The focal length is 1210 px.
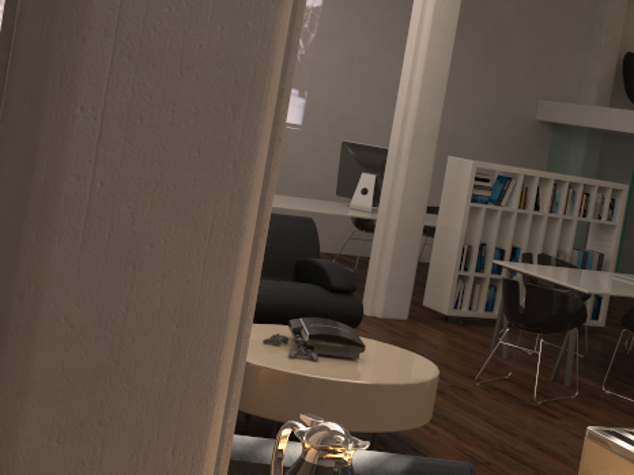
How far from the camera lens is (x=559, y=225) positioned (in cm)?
1436

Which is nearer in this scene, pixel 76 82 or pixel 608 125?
pixel 76 82

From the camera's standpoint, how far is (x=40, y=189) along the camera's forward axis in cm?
205

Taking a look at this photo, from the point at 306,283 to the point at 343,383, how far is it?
3719mm

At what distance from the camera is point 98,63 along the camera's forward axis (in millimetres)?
2028

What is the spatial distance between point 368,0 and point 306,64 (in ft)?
4.70

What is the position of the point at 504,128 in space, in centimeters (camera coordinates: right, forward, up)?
(314, 2003, 182)

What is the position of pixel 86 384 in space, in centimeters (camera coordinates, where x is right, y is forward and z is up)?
(-39, 212, -25)

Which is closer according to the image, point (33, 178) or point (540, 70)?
point (33, 178)

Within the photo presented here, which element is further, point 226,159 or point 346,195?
point 346,195

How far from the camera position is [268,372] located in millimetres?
7617

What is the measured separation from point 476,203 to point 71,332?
1193 cm

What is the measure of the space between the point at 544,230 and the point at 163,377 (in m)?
12.5

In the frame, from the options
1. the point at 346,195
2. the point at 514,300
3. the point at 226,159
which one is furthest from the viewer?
the point at 346,195

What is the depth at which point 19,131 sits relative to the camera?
2156mm

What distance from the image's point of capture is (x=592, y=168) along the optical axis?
19452 millimetres

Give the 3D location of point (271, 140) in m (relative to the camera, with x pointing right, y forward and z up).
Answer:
(-0.08, 2.27, 0.18)

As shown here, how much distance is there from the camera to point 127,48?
2045mm

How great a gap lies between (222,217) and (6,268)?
14.7 inches

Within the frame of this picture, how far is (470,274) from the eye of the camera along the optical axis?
13898 millimetres

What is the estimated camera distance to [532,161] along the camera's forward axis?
20410 mm

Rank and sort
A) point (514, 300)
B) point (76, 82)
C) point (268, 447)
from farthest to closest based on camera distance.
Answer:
1. point (514, 300)
2. point (268, 447)
3. point (76, 82)

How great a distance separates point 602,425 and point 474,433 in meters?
1.49
